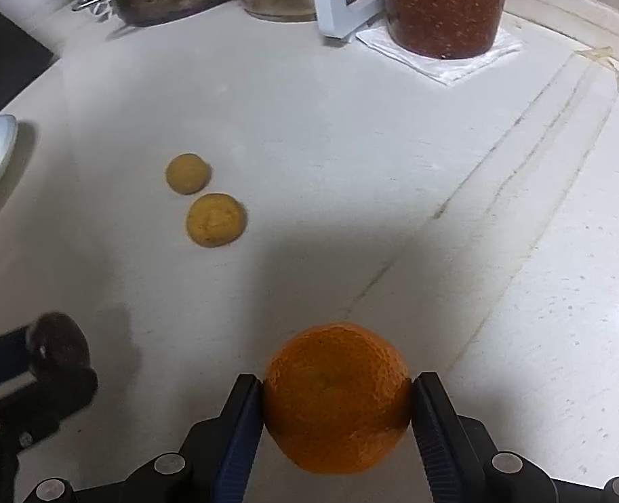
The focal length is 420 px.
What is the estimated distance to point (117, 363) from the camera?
179 millimetres

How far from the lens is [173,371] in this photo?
0.173 metres

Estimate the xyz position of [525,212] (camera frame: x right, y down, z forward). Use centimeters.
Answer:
(11.0, -2.1, 19.3)

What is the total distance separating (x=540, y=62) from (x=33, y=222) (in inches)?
15.62

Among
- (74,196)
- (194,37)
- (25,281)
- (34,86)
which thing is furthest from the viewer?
(34,86)

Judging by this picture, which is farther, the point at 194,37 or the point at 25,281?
the point at 194,37

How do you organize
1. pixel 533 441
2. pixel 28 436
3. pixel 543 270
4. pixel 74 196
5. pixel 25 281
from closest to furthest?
pixel 28 436 → pixel 533 441 → pixel 543 270 → pixel 25 281 → pixel 74 196

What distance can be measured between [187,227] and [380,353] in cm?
12.6

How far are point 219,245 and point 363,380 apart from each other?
4.75 inches

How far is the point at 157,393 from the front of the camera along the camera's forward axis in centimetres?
16.8

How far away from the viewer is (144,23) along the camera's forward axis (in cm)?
40.4

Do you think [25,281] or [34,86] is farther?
[34,86]

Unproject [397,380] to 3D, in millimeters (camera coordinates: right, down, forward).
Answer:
(24, 35, 108)

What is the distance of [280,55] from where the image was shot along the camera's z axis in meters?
0.310

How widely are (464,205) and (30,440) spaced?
21.1cm

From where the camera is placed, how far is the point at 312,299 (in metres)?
0.183

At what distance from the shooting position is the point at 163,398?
0.166 m

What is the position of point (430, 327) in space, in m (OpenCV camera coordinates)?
(0.051, 0.031, 0.168)

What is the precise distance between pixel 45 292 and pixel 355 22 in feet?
0.948

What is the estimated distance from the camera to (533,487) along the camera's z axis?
62mm

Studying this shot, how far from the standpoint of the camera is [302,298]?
18.4 cm

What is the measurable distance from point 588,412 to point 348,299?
11.6 centimetres

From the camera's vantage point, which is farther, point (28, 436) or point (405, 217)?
point (405, 217)
